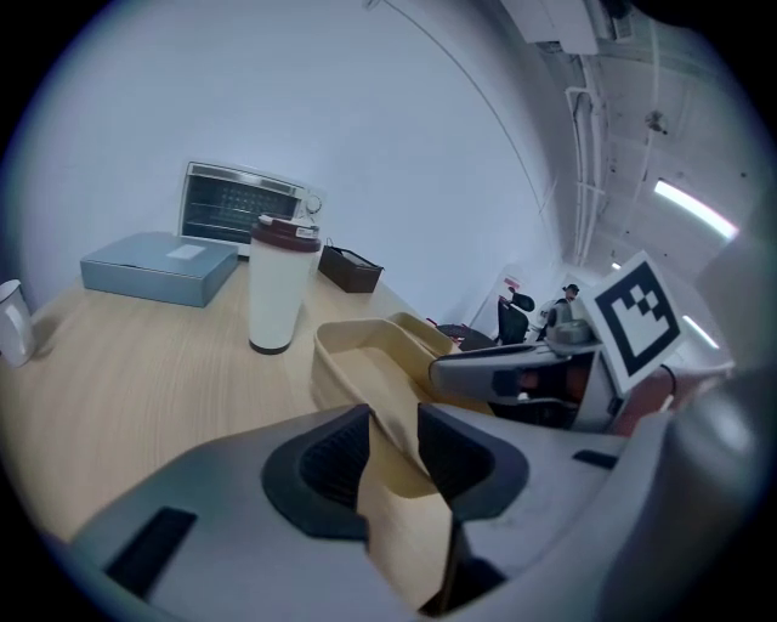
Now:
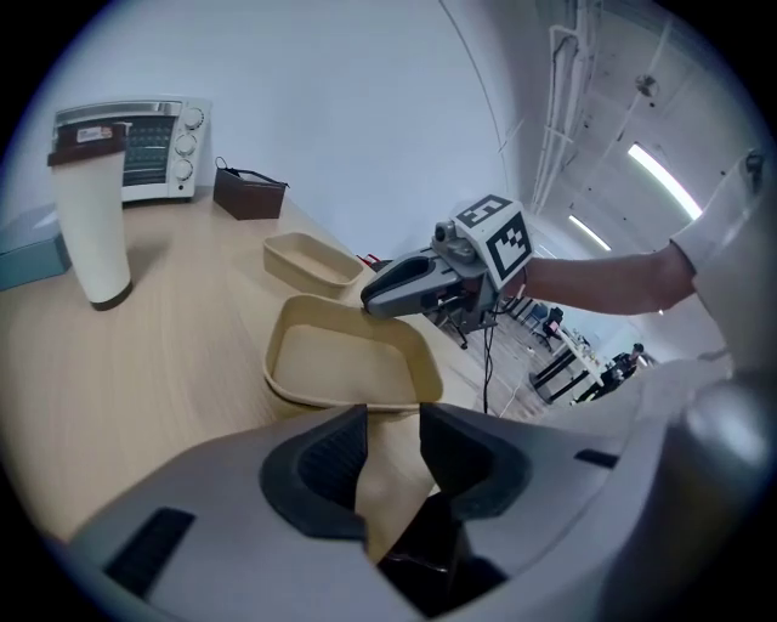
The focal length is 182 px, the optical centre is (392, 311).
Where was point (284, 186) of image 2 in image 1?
[381, 269]
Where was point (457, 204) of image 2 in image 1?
[506, 266]
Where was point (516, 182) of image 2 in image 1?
[557, 239]
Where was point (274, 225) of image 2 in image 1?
[369, 297]
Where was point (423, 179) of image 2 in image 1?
[474, 250]
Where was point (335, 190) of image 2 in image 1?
[404, 263]
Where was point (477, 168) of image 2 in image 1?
[521, 233]
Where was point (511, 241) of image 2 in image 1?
moved
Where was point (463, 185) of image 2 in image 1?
[509, 250]
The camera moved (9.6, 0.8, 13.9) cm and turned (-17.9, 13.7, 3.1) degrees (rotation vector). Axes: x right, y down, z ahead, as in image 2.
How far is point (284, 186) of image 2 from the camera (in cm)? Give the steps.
In image 1: (381, 269)
Lens distortion: too large to triangulate
Depth ≈ 39.0 cm
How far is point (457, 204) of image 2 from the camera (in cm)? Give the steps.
In image 1: (506, 266)
Lens distortion: too large to triangulate
Depth ≈ 182.3 cm
